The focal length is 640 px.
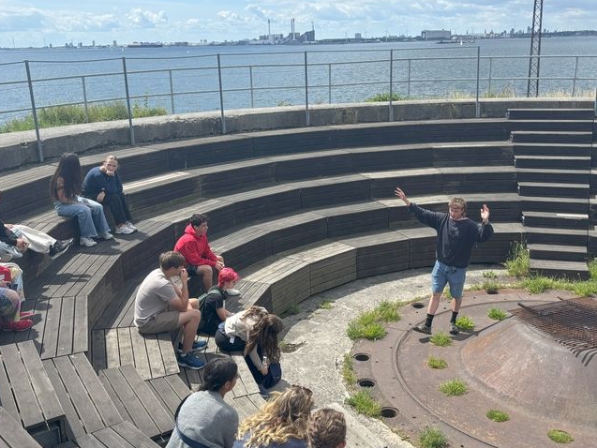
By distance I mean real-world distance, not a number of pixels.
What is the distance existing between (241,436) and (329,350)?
4736 millimetres

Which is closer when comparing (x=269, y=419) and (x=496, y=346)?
(x=269, y=419)

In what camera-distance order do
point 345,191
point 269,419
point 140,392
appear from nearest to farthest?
point 269,419 → point 140,392 → point 345,191

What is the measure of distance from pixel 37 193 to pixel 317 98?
8.91 m

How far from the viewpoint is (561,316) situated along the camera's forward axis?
7993 millimetres

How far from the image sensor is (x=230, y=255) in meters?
9.81

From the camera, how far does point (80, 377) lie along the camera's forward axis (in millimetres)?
5654

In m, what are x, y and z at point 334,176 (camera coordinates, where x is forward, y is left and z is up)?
(13.05, -0.72, 0.96)

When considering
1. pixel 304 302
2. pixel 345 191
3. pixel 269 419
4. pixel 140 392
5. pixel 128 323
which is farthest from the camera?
pixel 345 191

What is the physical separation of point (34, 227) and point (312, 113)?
305 inches

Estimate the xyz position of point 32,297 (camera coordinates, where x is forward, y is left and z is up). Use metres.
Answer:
(7.36, 3.09, -0.86)

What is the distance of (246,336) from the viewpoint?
701 centimetres

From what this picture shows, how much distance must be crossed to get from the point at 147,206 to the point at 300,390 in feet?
24.8

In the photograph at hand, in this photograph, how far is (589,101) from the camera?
1436 cm

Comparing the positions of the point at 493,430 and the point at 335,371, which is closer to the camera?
the point at 493,430

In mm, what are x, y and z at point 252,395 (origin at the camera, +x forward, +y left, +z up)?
(6218, 450, -1685)

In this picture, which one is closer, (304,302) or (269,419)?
(269,419)

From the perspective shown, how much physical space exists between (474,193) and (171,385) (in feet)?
27.7

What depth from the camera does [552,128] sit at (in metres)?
13.9

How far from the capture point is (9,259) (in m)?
7.38

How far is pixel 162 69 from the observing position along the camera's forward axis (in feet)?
42.4

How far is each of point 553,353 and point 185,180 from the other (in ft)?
22.5

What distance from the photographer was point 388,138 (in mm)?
14255
